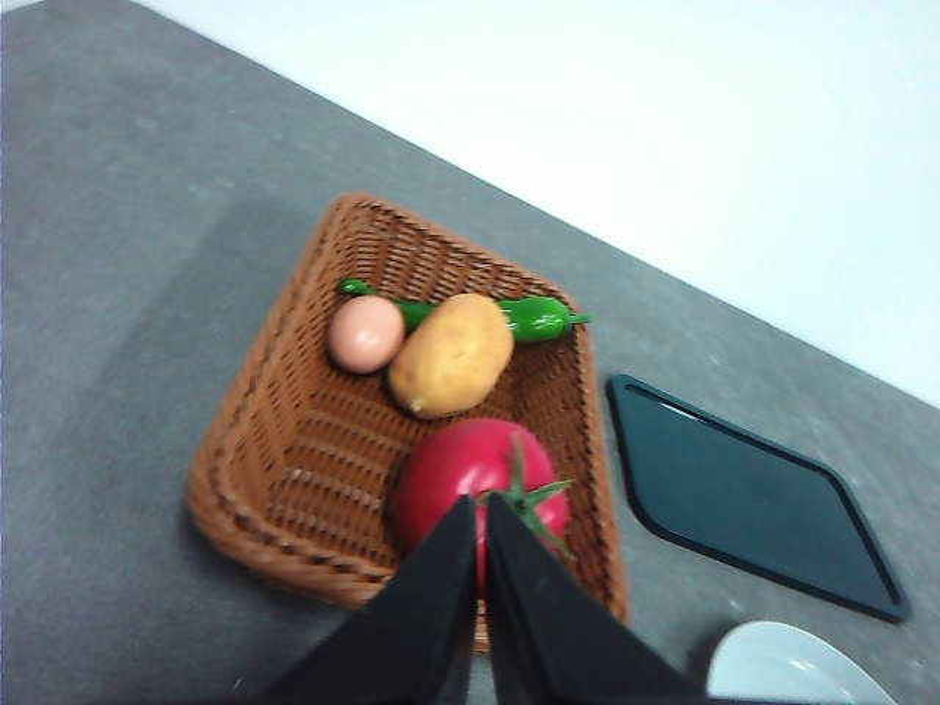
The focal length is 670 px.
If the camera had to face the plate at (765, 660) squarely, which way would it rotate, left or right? right
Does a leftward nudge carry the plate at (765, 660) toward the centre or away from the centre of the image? toward the centre
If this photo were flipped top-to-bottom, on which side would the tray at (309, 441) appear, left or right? left
